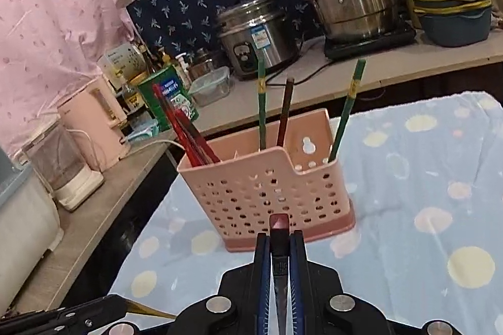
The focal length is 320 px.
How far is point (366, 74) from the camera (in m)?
0.738
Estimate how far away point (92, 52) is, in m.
1.071
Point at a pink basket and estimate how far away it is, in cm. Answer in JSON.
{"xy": [252, 184], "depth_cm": 35.6}
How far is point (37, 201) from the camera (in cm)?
50.8
